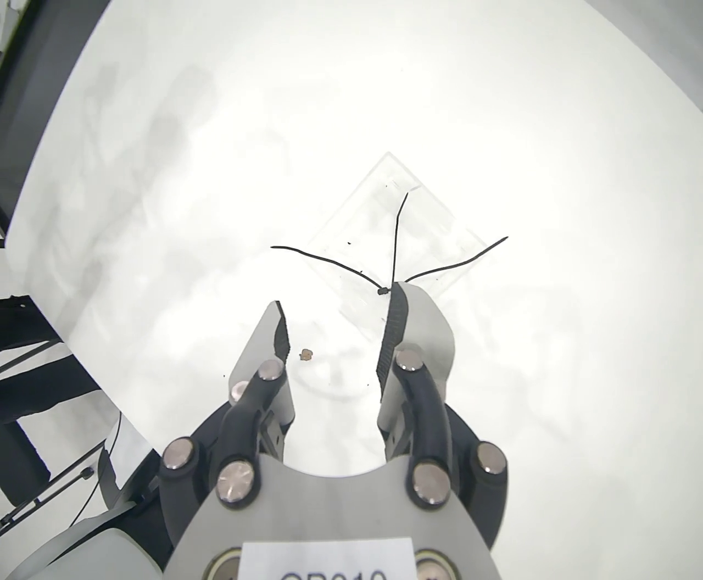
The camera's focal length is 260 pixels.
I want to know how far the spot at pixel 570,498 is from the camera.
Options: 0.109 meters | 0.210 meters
0.210 meters
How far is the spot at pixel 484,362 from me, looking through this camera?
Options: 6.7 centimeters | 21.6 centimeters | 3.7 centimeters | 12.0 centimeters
21.6 centimeters
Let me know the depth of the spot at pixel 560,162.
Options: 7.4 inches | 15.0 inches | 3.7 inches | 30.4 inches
7.4 inches
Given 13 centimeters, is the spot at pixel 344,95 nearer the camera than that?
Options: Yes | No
No
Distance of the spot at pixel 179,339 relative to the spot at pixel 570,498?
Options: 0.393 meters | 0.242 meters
0.393 meters
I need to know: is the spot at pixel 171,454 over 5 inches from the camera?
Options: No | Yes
No
